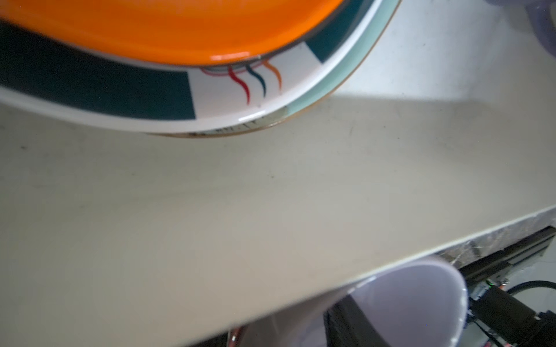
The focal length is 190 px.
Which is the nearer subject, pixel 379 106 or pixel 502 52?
pixel 379 106

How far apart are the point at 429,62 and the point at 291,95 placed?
12.8 cm

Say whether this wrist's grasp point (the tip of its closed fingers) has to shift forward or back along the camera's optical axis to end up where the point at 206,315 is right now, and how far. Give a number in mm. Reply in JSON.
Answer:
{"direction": "back", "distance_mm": 49}

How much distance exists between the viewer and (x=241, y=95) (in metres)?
0.07

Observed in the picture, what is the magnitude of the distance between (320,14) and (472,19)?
0.517ft

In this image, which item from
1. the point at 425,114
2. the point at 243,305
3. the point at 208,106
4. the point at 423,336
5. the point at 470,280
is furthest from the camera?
the point at 470,280

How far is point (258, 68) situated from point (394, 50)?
10.2 centimetres

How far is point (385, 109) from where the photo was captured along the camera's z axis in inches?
5.44

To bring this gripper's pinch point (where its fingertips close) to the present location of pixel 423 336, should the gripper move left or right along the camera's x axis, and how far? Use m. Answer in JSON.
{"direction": "right", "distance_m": 0.083}

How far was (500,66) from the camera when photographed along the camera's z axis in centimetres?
16.8

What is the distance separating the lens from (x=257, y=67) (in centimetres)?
7.4

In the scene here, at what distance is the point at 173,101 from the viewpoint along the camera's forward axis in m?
0.06

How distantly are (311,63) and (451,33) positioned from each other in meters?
0.13

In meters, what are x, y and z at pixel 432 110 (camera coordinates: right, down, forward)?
(0.126, -0.047, 0.156)

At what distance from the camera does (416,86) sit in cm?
14.1

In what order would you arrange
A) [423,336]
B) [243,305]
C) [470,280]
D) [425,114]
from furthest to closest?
1. [470,280]
2. [425,114]
3. [423,336]
4. [243,305]

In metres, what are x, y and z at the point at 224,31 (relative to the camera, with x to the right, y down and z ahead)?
(-0.014, -0.036, 0.053)

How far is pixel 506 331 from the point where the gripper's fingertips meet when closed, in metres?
0.45

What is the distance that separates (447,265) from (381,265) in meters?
0.05

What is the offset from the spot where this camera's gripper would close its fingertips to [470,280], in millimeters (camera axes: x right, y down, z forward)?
(329, 118, 233)

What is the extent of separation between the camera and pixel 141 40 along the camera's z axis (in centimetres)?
4.5

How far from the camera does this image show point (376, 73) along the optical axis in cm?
12.5

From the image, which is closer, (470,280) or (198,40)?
(198,40)

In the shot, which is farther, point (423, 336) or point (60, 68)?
point (423, 336)

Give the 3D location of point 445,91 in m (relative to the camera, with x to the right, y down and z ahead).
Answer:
(0.135, -0.061, 0.154)

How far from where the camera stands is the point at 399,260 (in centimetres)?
6.5

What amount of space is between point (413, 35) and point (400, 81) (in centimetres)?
2.5
